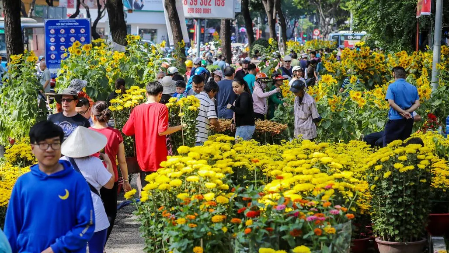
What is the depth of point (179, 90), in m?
25.234
